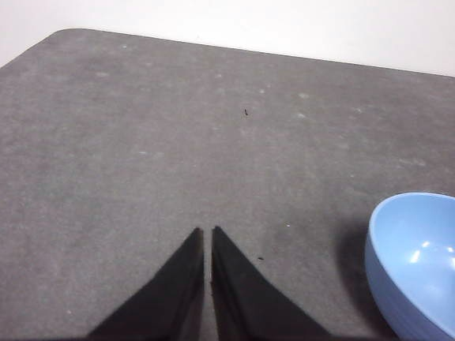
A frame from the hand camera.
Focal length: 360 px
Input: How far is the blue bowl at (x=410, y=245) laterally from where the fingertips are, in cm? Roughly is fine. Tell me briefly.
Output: Just about 15 cm right.
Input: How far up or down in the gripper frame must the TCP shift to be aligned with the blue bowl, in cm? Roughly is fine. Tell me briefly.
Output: Approximately 9 cm down.
